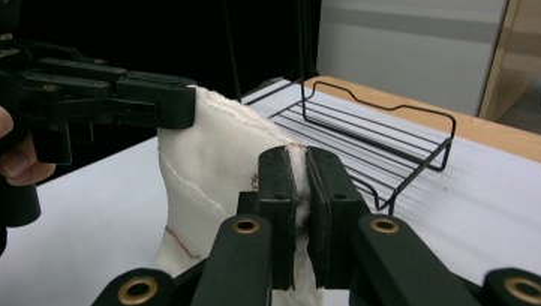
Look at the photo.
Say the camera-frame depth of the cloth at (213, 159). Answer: Roughly 17.4 cm from the viewpoint.
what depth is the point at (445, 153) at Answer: Maybe 32.8 cm.
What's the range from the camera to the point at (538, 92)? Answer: Somewhere near 166.8 cm.
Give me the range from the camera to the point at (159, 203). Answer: The point at (159, 203) sits about 35.5 cm away.
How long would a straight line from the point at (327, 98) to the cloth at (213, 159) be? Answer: It comes to 38.3 cm.
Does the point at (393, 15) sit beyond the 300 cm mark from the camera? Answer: nope
